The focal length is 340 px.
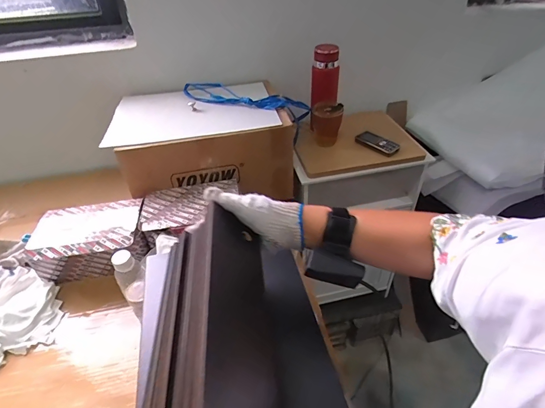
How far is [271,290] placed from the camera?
1.956 ft

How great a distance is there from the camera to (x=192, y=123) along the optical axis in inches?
38.10

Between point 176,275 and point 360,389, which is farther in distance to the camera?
point 360,389

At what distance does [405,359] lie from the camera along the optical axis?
1387 mm

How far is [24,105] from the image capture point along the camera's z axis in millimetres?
1161

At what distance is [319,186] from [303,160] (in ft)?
0.492

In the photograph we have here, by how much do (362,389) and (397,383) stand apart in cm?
14.3

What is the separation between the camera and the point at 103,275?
0.795 meters

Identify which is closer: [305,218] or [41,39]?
[305,218]

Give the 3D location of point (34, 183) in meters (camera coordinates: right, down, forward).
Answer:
(-0.792, -0.067, 1.123)

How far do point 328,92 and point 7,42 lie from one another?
96.5 cm

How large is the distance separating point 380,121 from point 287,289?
2.484ft

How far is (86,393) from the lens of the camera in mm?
593

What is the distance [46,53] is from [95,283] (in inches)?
29.16

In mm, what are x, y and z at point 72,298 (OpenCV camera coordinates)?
(-476, 226, 803)

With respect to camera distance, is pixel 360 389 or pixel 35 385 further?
pixel 360 389

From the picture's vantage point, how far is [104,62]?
1.071 metres

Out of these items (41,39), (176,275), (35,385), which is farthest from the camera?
(41,39)

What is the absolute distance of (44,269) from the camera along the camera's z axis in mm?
756

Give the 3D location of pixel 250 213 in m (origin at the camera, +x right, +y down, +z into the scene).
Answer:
(-0.028, 0.012, 0.425)

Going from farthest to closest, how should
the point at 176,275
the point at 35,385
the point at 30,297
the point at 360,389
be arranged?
the point at 360,389 > the point at 30,297 > the point at 35,385 > the point at 176,275

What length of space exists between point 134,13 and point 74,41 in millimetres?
213

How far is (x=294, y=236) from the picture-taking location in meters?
0.435
